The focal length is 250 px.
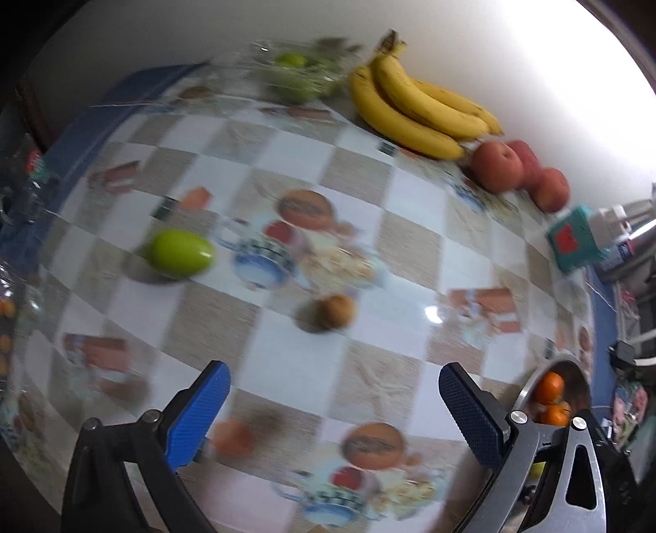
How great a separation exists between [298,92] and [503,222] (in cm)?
30.6

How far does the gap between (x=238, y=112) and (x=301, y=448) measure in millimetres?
358

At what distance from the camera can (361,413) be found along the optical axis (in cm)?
16.9

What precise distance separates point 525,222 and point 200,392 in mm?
401

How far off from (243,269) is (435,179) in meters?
0.228

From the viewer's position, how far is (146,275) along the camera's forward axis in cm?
17.0

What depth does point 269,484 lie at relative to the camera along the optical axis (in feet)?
0.454

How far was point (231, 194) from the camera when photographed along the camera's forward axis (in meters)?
0.204

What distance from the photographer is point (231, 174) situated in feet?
0.692

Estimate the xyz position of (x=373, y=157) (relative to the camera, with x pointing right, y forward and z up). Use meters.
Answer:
(0.045, 0.245, 0.143)

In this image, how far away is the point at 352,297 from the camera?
0.195 metres

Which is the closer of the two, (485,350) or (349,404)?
(349,404)

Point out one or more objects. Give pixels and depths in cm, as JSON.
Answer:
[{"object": "small brown fruit", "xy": [332, 312], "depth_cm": 16.8}, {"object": "green fruit", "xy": [181, 254], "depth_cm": 15.0}, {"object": "checked tablecloth", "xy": [287, 369], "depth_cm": 17.0}]

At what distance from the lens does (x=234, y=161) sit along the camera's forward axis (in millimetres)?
215

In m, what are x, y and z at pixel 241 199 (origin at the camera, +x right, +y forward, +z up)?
(-0.081, 0.205, 0.080)

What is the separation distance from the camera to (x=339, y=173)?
23.0cm

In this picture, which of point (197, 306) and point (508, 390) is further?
point (508, 390)

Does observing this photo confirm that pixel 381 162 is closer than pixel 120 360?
No
